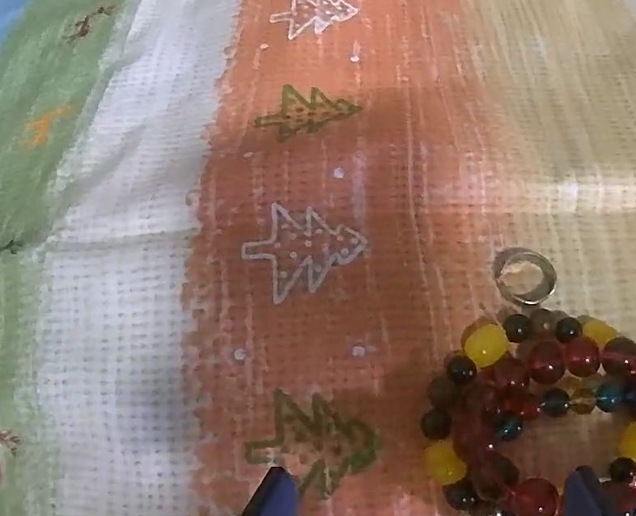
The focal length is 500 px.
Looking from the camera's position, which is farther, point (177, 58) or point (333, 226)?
point (177, 58)

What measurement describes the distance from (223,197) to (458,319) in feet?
0.317

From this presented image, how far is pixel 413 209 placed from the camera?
175mm

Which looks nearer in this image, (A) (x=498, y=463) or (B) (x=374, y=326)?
(A) (x=498, y=463)

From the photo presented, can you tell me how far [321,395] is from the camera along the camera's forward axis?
152 millimetres

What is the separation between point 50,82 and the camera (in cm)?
24.3

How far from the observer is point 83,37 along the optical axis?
0.255 meters

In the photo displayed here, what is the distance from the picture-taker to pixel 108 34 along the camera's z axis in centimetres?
25.0

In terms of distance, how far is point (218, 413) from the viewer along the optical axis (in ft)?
0.504

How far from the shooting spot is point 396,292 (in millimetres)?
164

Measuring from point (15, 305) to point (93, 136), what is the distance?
0.083 m

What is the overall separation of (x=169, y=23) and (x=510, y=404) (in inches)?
9.79

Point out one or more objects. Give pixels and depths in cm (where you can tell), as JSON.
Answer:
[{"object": "silver ring", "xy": [524, 276]}, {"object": "striped cloth", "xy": [340, 142], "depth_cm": 19.0}]

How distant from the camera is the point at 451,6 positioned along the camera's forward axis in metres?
0.220

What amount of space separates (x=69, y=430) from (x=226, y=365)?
0.221 feet

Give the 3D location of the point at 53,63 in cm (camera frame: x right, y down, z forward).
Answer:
(-16.1, -12.0, 25.1)

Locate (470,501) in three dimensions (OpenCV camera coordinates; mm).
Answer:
(44, 72, 130)

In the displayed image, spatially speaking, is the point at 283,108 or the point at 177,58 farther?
the point at 177,58
